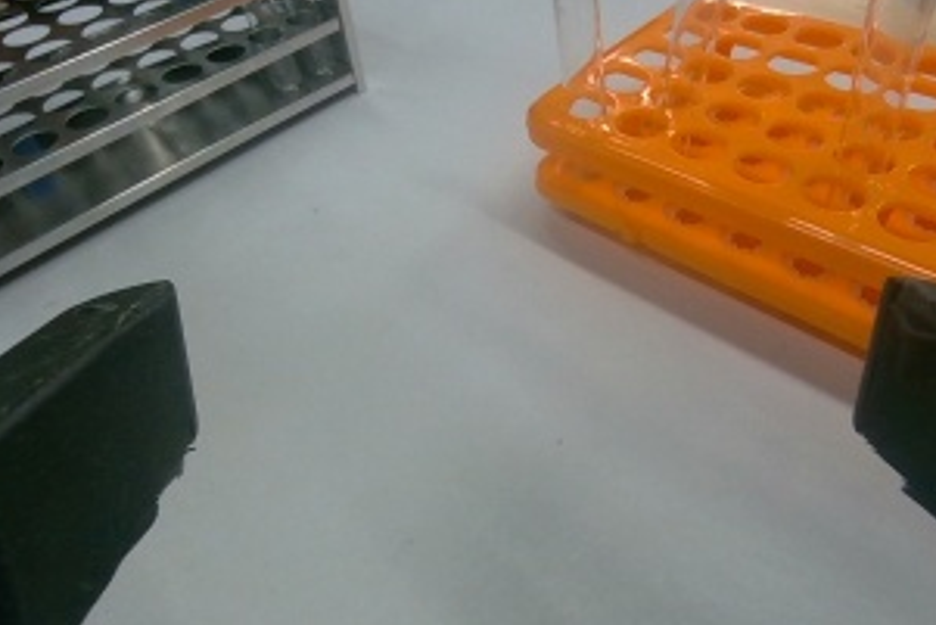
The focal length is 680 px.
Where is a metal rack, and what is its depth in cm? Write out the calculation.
Location: (48, 135)
Edge pixels: (9, 0), (123, 207)
Size in the image = √((123 - 9)² + (207 - 0)²) = 236 px
True size ≈ 10.6 cm
Distance from the camera = focal length · true size / size in the image = 680 · 10.6 / 236 = 30.5 cm
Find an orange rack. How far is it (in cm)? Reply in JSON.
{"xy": [688, 163], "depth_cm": 21.9}
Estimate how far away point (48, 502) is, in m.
0.06
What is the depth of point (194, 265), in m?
0.28
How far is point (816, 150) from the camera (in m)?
0.22
